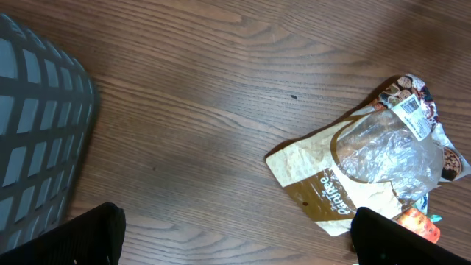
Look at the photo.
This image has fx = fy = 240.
The estimated depth of the grey slatted basket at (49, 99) from the camera is 7.3 inches.
The left-right offset of the grey slatted basket with respect to the end effector is 5.8 inches left.
In the end effector frame, the vertical misalignment between the approach axis and the grey slatted basket is 0.5 inches up.
